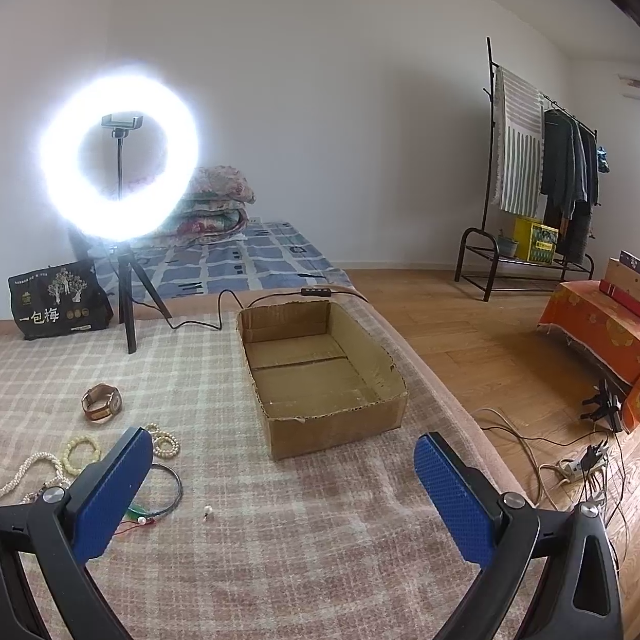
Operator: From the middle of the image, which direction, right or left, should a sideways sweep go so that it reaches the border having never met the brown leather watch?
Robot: right
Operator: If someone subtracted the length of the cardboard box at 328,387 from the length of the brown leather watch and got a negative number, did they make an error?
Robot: no
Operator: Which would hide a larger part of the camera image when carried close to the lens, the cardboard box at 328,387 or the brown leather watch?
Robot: the cardboard box
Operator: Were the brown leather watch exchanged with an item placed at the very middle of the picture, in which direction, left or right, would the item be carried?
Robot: left
